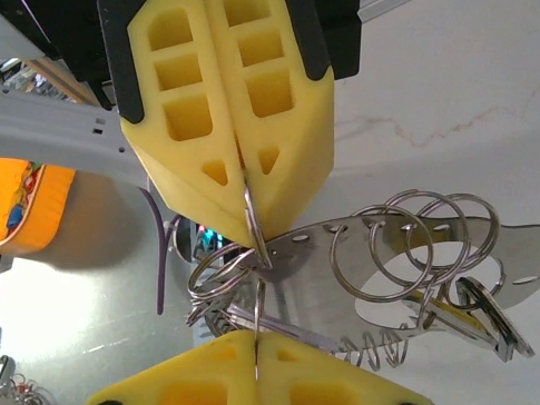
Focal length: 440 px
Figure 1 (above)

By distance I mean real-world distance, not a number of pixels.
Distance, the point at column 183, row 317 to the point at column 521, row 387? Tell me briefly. Around 12.8 in.
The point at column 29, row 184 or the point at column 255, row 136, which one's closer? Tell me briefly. The point at column 255, row 136, it seems.
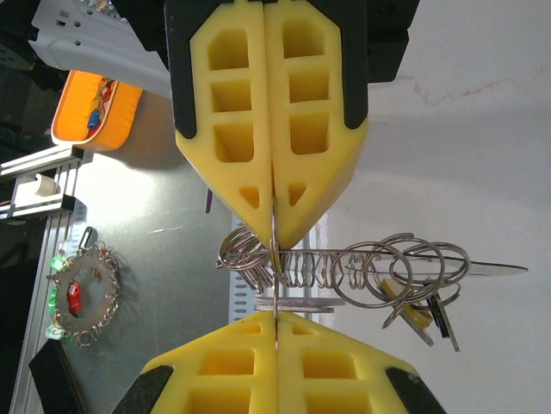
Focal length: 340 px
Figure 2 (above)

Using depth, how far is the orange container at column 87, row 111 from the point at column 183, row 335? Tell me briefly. Somewhere around 20.2 in.
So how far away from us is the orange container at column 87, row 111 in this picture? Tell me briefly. Estimated at 27.6 in.
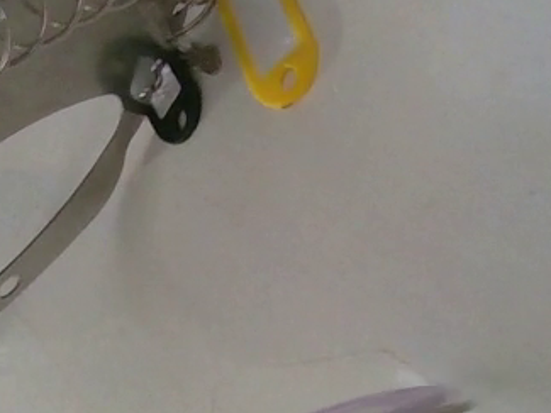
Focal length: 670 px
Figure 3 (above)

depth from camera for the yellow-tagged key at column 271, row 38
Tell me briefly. Roughly 7.2 in.
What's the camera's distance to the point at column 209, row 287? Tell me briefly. 7.6 in, roughly.
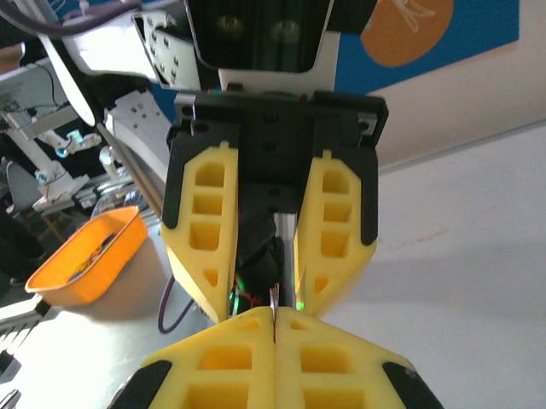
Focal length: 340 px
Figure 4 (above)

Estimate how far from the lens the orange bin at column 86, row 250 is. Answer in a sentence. The depth is 29.8 in.
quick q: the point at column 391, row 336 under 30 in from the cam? yes
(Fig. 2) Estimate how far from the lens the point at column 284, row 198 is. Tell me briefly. 3.5 in.
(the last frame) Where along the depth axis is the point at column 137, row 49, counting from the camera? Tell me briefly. 10.7 in from the camera.
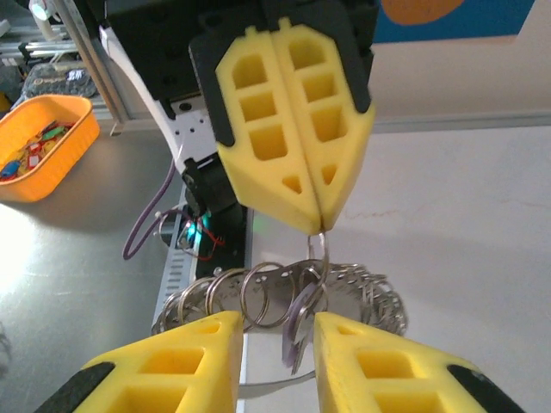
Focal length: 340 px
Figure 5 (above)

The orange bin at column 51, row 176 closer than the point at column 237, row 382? no
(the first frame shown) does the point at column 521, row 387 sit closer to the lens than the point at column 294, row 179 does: no
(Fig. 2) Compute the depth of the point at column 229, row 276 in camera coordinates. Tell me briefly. Estimated at 18.7 in.
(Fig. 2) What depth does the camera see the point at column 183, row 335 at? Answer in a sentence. I'd estimate 19.0 in.
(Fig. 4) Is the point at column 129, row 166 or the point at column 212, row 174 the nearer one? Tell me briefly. Going with the point at column 212, row 174.
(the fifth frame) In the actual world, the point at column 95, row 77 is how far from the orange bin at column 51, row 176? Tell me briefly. 8.4 in or so.
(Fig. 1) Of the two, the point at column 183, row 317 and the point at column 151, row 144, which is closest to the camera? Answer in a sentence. It's the point at column 151, row 144.
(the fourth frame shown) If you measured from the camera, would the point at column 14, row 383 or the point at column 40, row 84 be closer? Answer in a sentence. The point at column 14, row 383 sits closer.
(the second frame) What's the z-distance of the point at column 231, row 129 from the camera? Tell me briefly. 3.5 in from the camera.
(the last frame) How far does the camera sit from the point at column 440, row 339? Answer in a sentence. It's 16.3 in away.
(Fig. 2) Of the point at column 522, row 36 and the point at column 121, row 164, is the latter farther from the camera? yes
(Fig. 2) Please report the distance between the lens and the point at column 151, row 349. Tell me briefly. Roughly 19.7 in.
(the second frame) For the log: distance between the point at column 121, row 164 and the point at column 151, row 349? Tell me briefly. approx 13.4 in
